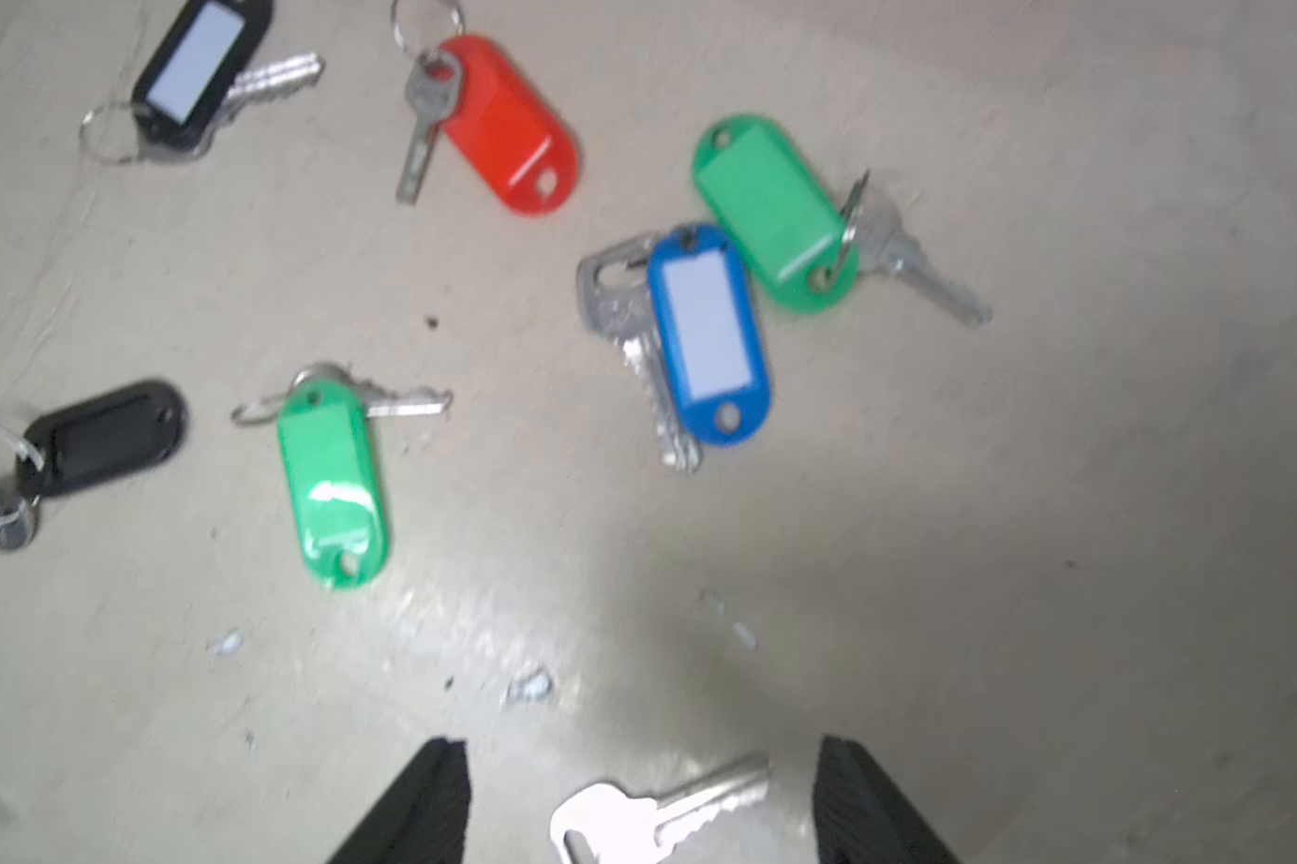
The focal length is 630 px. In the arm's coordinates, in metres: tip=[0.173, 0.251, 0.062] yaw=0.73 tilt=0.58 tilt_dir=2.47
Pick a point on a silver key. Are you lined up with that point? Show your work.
Silver key: at (625, 833)
Spot straight below the gripper: (666, 680)
Gap right in the picture ~ -0.009 m
Gap up in the picture ~ -0.033 m
Picture right, in the arm's axes = (cos(yaw), sin(yaw)) = (cos(0.73), sin(0.73)) = (0.745, 0.667)
Picture up, in the arm's axes = (-sin(yaw), cos(yaw)) = (-0.667, 0.745)
Move = gap right * picture right + gap up * picture up = -0.009 * (0.745, 0.667) + (-0.033) * (-0.667, 0.745) = (0.015, -0.031) m
Goal = tip + move = (0.173, 0.251) + (0.015, -0.031) = (0.188, 0.220) m
Length of the move = sqrt(0.015**2 + (-0.031)**2) = 0.034 m
Lined up (within 0.02 m)? 0.034 >= 0.02, so no
